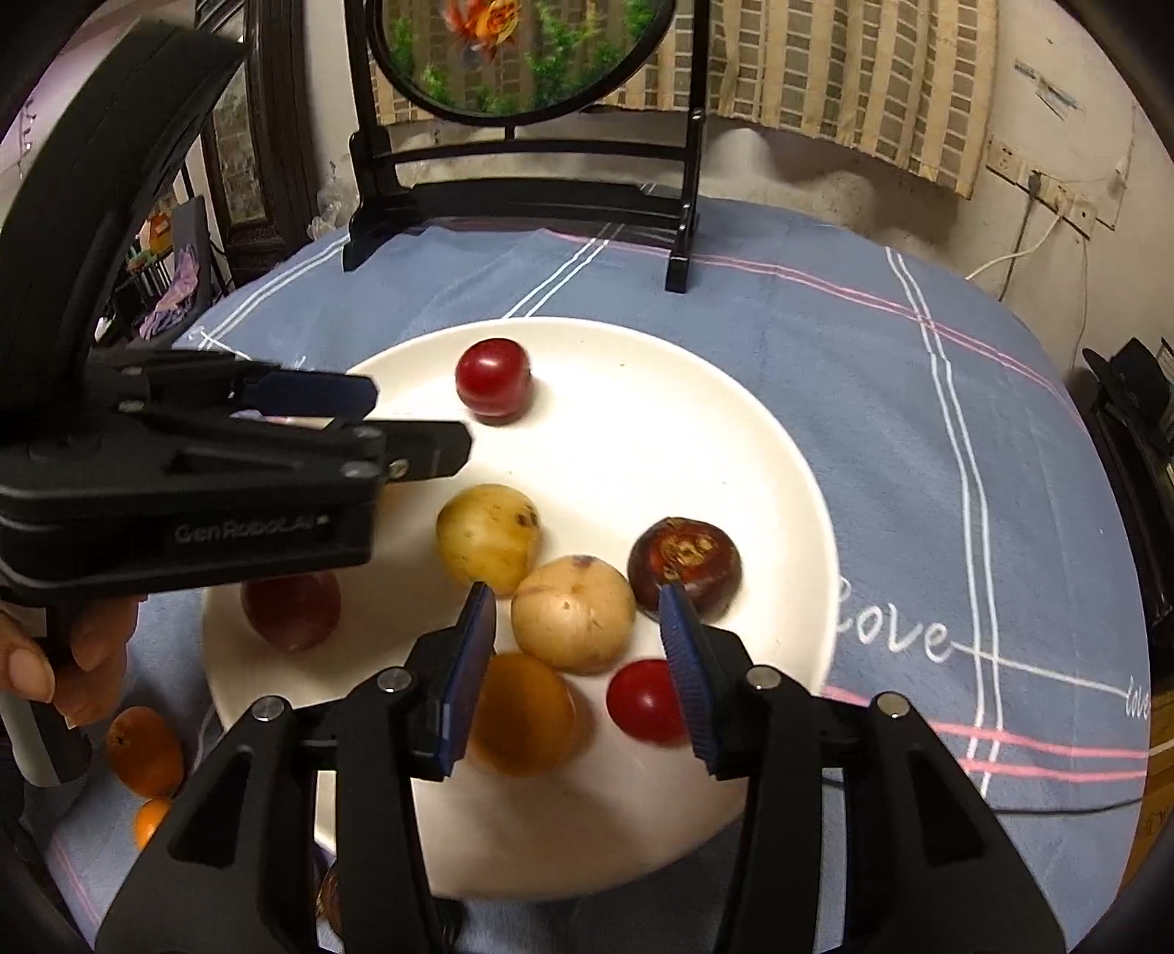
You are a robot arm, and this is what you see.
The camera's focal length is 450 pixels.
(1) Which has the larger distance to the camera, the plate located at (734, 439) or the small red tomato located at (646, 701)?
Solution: The plate
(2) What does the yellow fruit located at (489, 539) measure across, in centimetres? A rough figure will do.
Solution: ~4 centimetres
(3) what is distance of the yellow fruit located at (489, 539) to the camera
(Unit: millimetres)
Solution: ~156 millimetres
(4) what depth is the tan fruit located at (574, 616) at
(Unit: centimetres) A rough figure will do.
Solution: ~13 centimetres
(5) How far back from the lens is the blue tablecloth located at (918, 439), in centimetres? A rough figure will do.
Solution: ~21 centimetres
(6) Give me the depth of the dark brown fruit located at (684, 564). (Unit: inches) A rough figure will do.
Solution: ~6 inches
